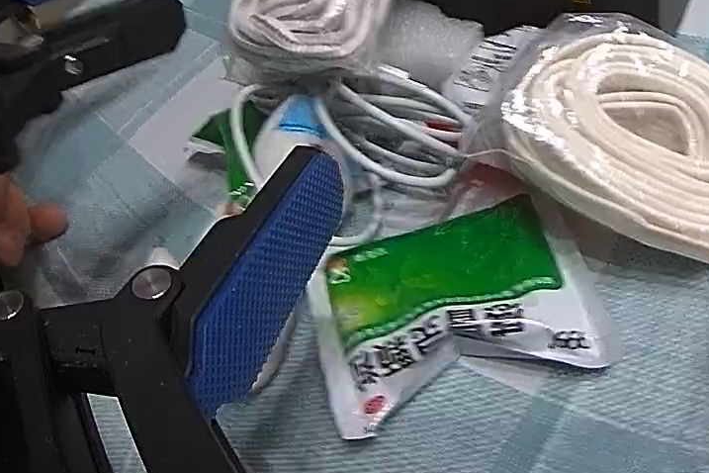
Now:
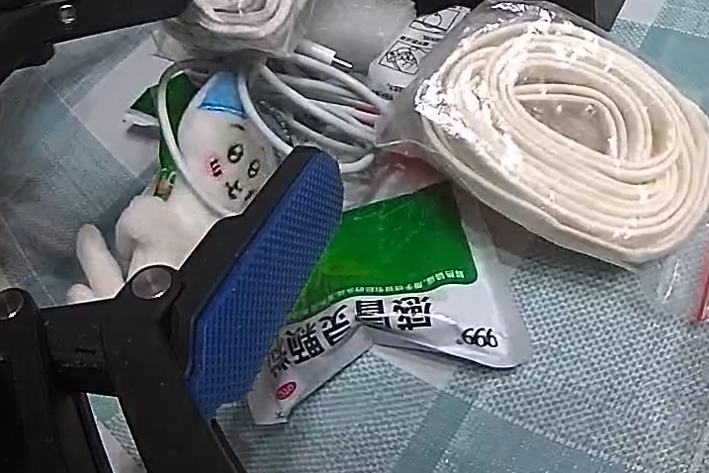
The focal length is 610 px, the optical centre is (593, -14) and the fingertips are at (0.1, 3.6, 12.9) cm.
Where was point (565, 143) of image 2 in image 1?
[648, 146]
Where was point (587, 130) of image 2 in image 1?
[666, 134]
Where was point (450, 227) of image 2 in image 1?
[533, 236]
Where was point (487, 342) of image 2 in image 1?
[579, 345]
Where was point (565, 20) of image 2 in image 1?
[640, 30]
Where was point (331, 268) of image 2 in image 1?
[418, 281]
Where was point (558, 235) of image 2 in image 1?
[647, 234]
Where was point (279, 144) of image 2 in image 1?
[365, 162]
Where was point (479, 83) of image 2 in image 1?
[562, 92]
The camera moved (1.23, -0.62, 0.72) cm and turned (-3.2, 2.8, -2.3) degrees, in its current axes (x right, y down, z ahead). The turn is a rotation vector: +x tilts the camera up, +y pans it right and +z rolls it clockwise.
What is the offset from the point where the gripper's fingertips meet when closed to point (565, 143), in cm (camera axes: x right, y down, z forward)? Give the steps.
Same point in image 1: (648, 146)
Lens distortion: small
Corrected for the turn = (648, 146) rotated by (3.2, -2.8, 2.3) degrees = (612, 111)
Parallax in x = 612 - 565 = 47 px
Pixels from centre = 612 - 593 = 19 px
Depth = (focal length · move right - pixels from centre · move ahead) / parallax = (610 · 1.23 - 19 · 0.72) / 47 = (750.3 - 13.68) / 47 = 736.62 / 47 = 15.7 cm
Right of the camera = (x - centre x) · depth / focal length = (565 - 593) · 15.7 / 610 = -0.7 cm
Down from the camera = (y - centre y) · depth / focal length = (143 - (-14)) · 15.7 / 610 = 4.0 cm
Offset = (right, down, depth) - fingertips = (-0.7, 4.0, 15.7) - (0.1, 3.6, 12.9) = (-0.8, 0.4, 2.8) cm
If I closed now, would that point be between the fingertips? no
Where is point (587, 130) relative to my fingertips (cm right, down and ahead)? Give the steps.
Same point in image 1: (666, 134)
Lens distortion: small
Corrected for the turn = (666, 134) rotated by (3.2, -2.8, 2.3) degrees = (630, 100)
Parallax in x = 630 - 587 = 43 px
Pixels from centre = 630 - 593 = 37 px
Depth = (focal length · move right - pixels from centre · move ahead) / parallax = (610 · 1.23 - 37 · 0.72) / 43 = (750.3 - 26.64) / 43 = 723.66 / 43 = 16.8 cm
Right of the camera = (x - centre x) · depth / focal length = (587 - 593) · 16.8 / 610 = -0.2 cm
Down from the camera = (y - centre y) · depth / focal length = (130 - (-14)) · 16.8 / 610 = 4.0 cm
Offset = (right, down, depth) - fingertips = (-0.2, 4.0, 16.8) - (0.1, 3.6, 12.9) = (-0.3, 0.4, 3.9) cm
If I closed now, would that point be between the fingertips? no
